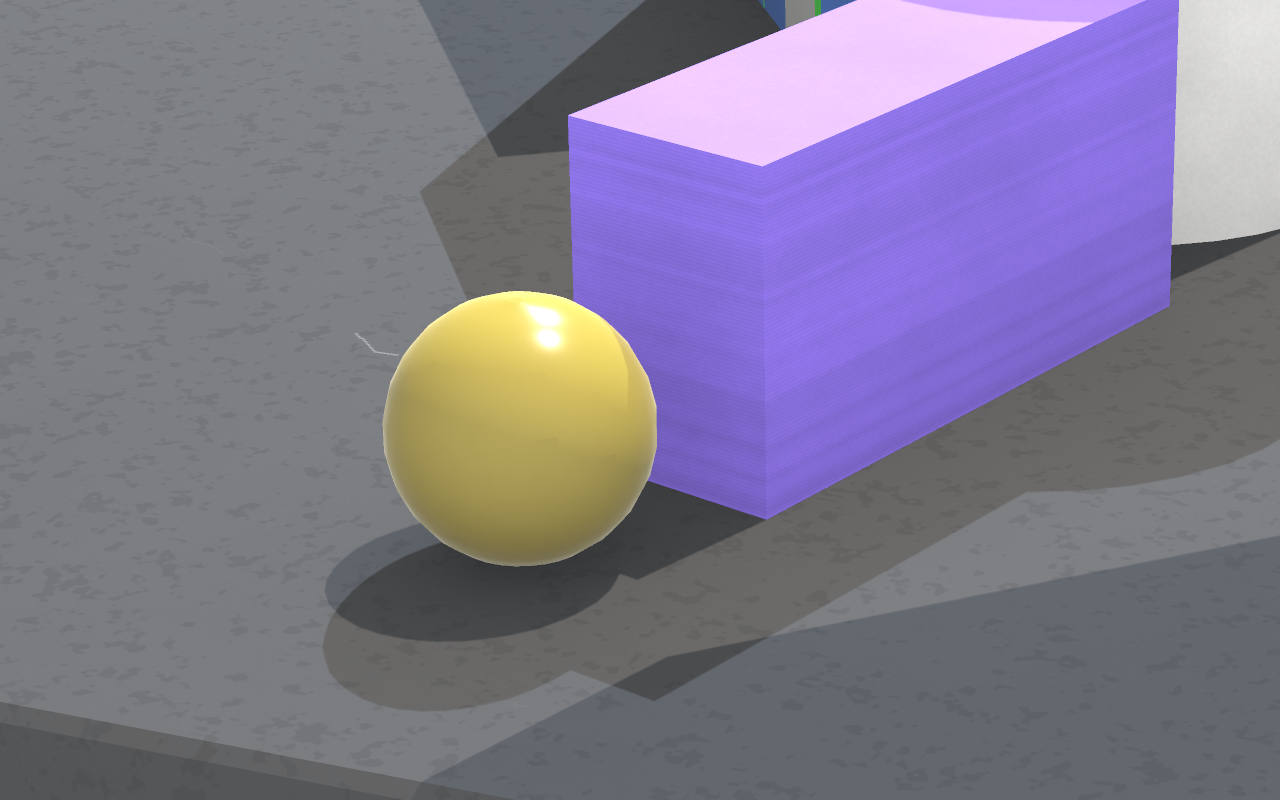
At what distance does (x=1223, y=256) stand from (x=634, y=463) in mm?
162

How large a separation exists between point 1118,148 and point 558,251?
0.107m

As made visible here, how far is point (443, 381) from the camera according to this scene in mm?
574

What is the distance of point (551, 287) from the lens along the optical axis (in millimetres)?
695

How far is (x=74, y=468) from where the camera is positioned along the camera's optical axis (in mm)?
629

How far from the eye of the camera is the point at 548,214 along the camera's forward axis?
728mm

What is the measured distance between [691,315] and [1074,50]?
3.25 inches

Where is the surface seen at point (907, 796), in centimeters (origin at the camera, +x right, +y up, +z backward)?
(3.5, -5.1, -52.7)

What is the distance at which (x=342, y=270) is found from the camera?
2.312ft

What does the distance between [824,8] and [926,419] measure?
175 mm

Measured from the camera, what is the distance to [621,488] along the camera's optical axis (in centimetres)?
57.9

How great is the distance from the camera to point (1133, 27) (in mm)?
651

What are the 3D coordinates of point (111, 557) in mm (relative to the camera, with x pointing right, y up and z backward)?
(-78, -23, -599)

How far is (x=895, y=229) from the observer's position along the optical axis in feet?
2.013

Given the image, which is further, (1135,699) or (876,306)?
(876,306)

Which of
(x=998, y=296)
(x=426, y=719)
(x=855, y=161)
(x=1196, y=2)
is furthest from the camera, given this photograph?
(x=1196, y=2)

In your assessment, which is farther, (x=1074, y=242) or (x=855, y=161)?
(x=1074, y=242)
